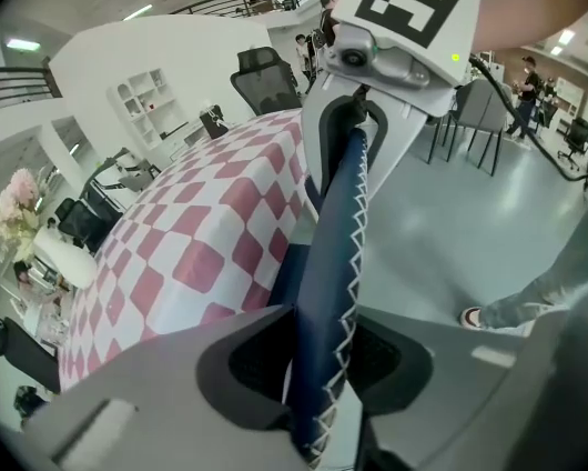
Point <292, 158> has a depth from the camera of 0.43 m.
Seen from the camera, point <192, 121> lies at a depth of 2.39 m.
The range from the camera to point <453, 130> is 1.28 m.
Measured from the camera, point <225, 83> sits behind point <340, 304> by 2.20 m.
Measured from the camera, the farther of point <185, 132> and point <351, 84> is point <185, 132>.
